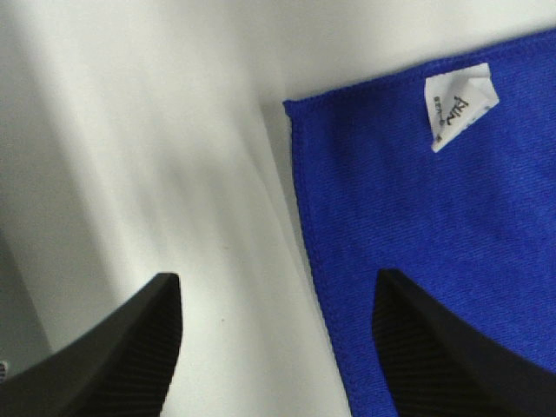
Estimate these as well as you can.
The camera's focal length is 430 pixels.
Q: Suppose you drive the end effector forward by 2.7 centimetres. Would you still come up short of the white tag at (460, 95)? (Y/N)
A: Y
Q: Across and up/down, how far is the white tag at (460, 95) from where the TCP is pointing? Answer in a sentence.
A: Move 7.0 centimetres to the right and 4.8 centimetres up to align with the white tag at (460, 95).
